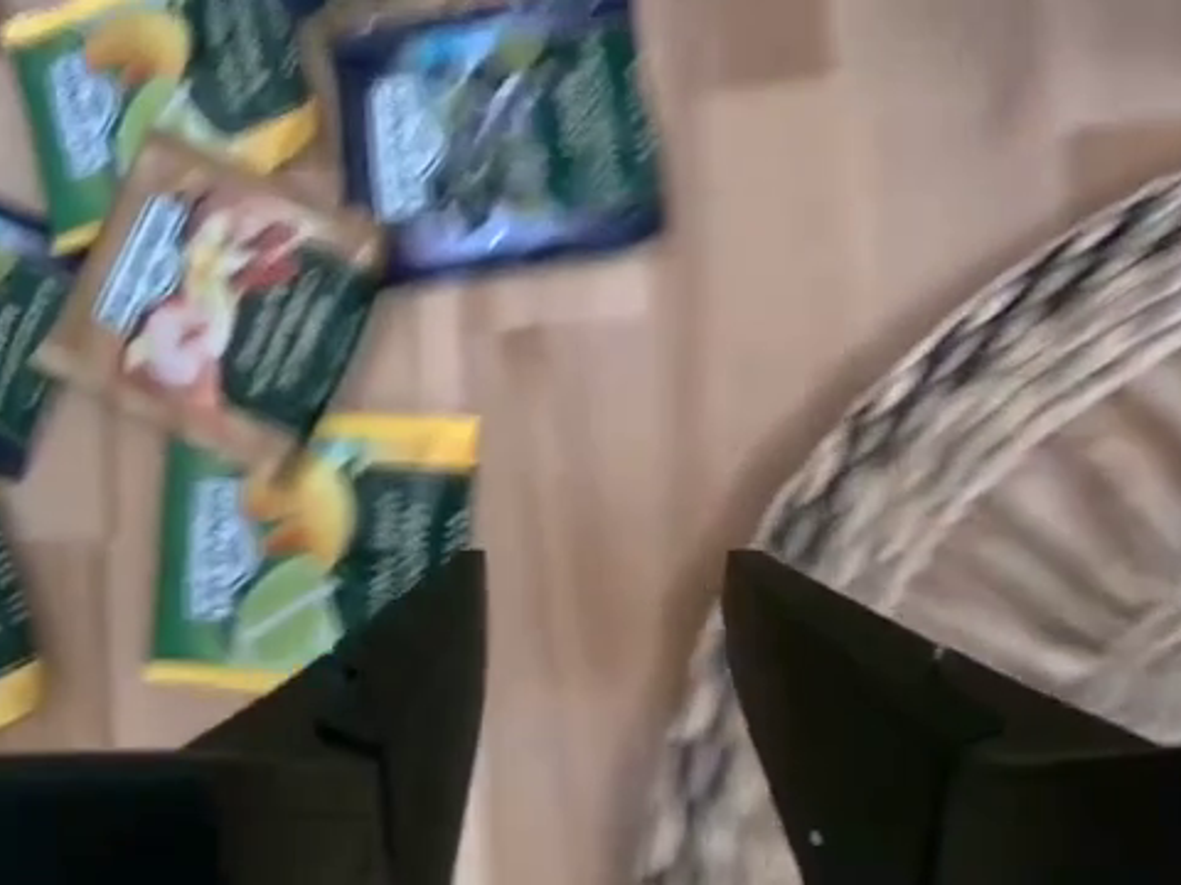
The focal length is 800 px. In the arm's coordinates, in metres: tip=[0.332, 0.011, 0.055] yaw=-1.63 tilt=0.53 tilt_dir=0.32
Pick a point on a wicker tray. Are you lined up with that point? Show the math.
Wicker tray: at (1051, 500)
Where the gripper would land: (659, 567)
Gap right in the picture: about 0.076 m
Gap up in the picture: about 0.014 m
Picture right, in the arm's axes = (cos(yaw), sin(yaw)) = (cos(-1.63), sin(-1.63)) = (-0.059, -0.998)
Picture up, in the arm's axes = (-sin(yaw), cos(yaw)) = (0.998, -0.059)
Move = gap right * picture right + gap up * picture up = 0.076 * (-0.059, -0.998) + 0.014 * (0.998, -0.059) = (0.009, -0.077) m
Target = tip + move = (0.332, 0.011) + (0.009, -0.077) = (0.341, -0.066) m
Length of the move = sqrt(0.009^2 + (-0.077)^2) = 0.078 m
Lined up (within 0.02 m)? 0.078 >= 0.02, so no
